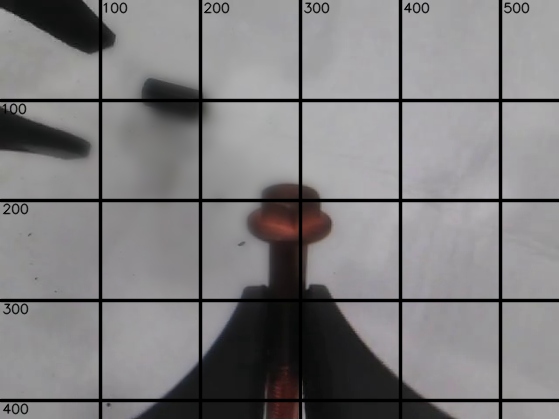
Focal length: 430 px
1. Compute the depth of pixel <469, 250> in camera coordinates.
23.9 cm
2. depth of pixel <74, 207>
26.0 cm
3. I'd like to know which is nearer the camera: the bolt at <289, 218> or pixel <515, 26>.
The bolt at <289, 218>
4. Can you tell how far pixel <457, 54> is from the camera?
26.3 cm
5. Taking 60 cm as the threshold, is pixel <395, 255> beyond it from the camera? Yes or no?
No
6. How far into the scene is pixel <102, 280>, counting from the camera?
25.0 cm
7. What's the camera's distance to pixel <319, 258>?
24.4 cm
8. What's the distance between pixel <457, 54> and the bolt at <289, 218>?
21.6 cm
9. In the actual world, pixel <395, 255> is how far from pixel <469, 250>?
4.0 cm
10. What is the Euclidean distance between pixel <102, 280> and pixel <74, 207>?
4.8 cm
